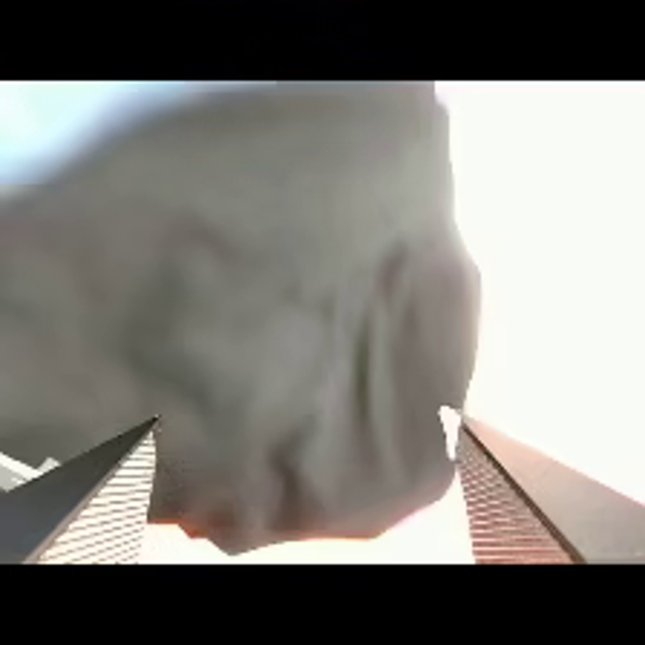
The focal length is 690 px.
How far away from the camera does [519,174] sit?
12.91 inches

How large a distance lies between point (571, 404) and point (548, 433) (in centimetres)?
1.8

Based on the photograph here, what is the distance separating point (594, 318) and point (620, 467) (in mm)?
74

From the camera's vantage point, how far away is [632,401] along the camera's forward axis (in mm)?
339

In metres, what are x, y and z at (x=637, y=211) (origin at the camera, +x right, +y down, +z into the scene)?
(0.164, -0.060, 0.337)

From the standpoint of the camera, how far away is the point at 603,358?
1.105 feet

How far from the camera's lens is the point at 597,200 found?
0.33m

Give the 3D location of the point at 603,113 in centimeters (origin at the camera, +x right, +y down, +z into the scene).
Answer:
(14.6, -10.6, 33.4)

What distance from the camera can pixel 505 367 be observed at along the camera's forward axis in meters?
0.33

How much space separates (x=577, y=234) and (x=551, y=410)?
0.281 ft

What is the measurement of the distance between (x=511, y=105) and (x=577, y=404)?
147 mm

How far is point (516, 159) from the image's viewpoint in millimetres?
328

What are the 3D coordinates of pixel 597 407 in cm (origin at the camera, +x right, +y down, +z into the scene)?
(14.5, 3.6, 33.7)

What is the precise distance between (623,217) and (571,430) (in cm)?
10.7

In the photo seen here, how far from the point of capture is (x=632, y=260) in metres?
0.34

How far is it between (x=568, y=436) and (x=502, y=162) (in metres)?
0.14

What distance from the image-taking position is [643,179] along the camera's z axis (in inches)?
13.25

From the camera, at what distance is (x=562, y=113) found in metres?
0.33
